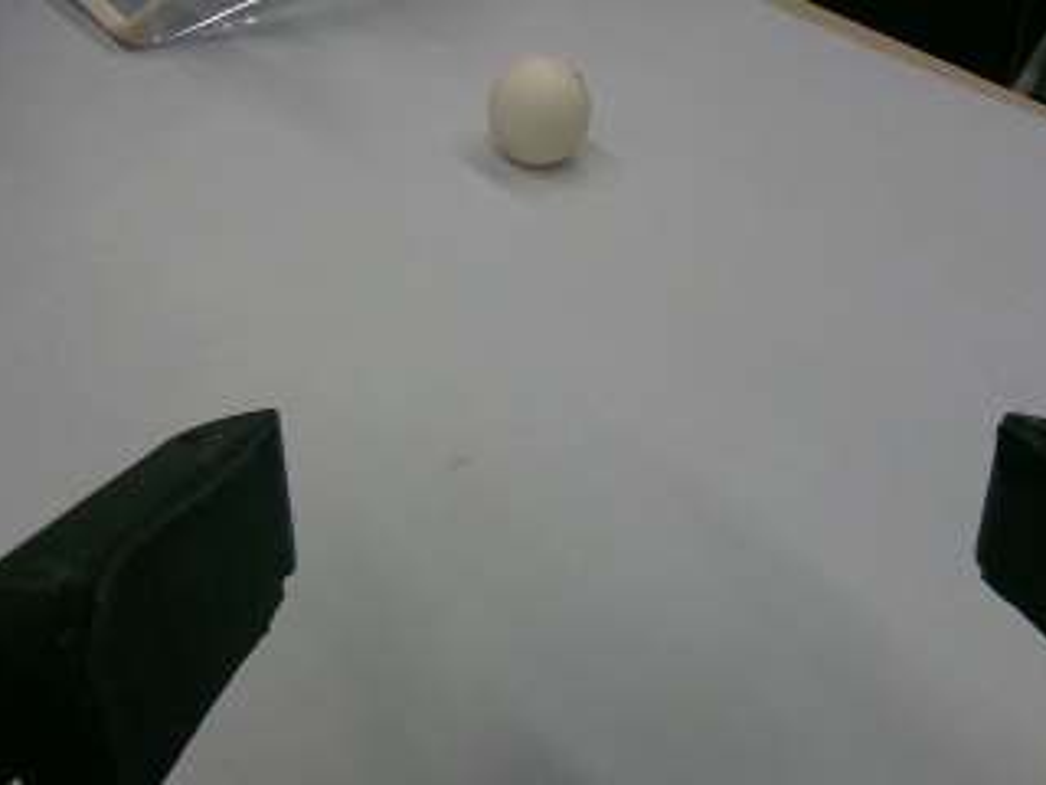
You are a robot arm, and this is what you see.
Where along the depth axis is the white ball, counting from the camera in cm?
Around 25.9 cm
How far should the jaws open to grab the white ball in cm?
Around 3.7 cm
